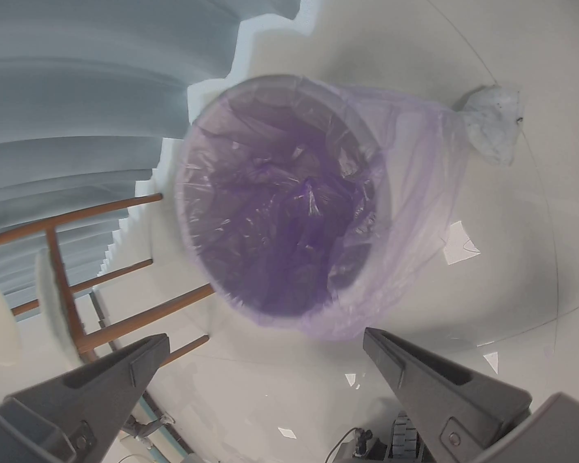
(1) What's the camera's distance to point (220, 82)?
Solution: 44.2 cm
(2) What depth does the camera see point (270, 382) at?
Solution: 60.8 cm
(3) Give me the depth of point (146, 252).
Solution: 84.6 cm
(4) what's the real distance point (93, 121) to point (286, 292)
Solution: 48.6 cm
(5) Next, the distance between point (408, 75) and point (270, 285).
Solution: 38.2 cm
(6) 20 cm — is point (408, 75) closer than that to the camera? Reply YES or NO.
Solution: NO
(7) Let me know the depth of point (93, 121).
Solution: 29.1 cm
